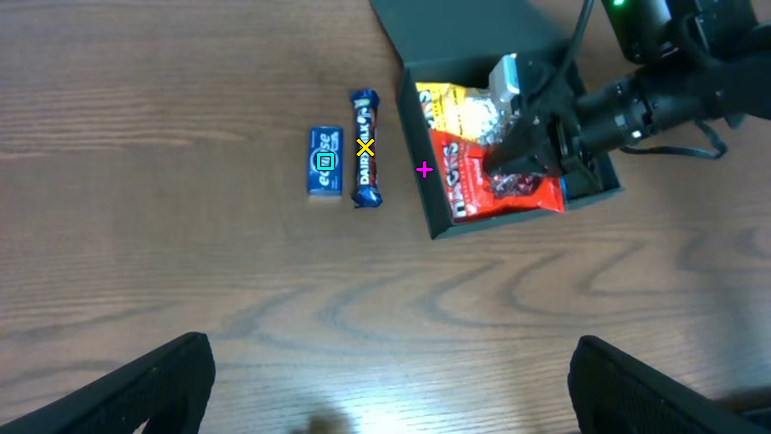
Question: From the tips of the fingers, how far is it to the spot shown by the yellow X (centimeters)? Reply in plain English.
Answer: The spot shown by the yellow X sits 37.0cm from the gripper's fingertips.

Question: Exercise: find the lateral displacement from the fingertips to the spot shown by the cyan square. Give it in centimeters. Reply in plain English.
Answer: In the left-right direction, the spot shown by the cyan square is displaced from the claw by 7.2cm left.

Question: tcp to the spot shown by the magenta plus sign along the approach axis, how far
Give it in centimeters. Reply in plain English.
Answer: Projected onto the approach axis, the distance from the fingertips to the spot shown by the magenta plus sign comes to 34.9cm.

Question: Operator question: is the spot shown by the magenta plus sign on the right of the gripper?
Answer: Yep

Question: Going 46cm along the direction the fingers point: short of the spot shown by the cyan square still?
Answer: Nope

